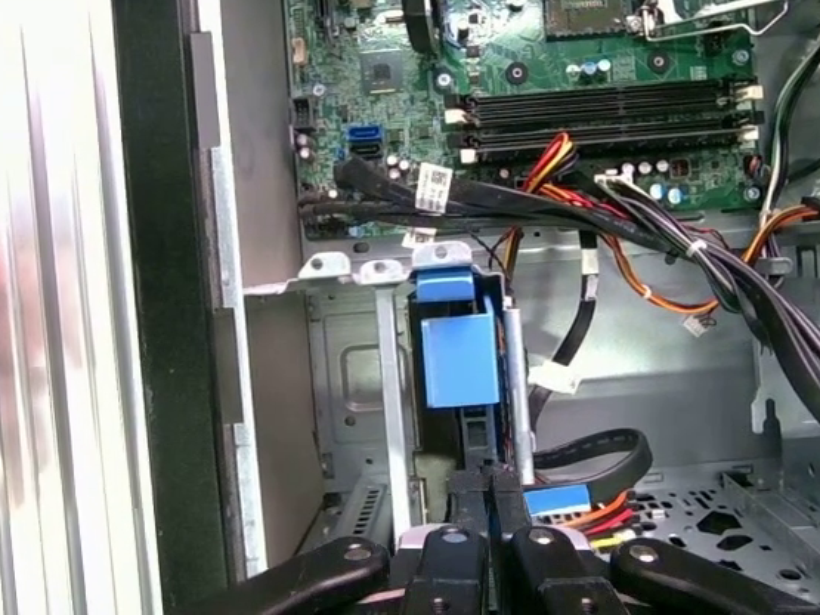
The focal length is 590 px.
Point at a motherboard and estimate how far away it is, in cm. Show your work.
Pixel: (460, 34)
Edge pixels: (290, 58), (751, 58)
Apparent size = 751 - 290 = 461 px
Actual size ≈ 24.1 cm
Depth = focal length * actual size / apparent size = 590 * 24.1 / 461 = 30.8 cm
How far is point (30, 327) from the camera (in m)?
0.332
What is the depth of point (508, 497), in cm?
13.6
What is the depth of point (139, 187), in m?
0.155
